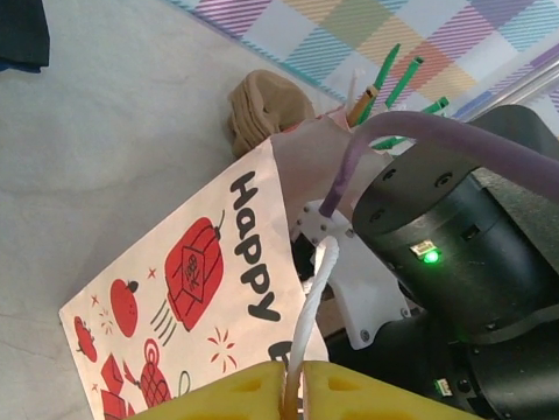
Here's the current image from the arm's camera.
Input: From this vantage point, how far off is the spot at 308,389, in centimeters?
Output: approx. 7.7 centimeters
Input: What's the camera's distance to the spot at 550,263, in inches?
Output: approx. 5.5 inches
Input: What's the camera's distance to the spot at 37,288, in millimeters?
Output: approx. 367 millimeters
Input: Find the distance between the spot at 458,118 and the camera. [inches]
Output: approx. 38.3 inches
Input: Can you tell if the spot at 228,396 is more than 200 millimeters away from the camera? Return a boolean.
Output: false
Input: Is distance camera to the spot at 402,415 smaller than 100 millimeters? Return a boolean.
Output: true
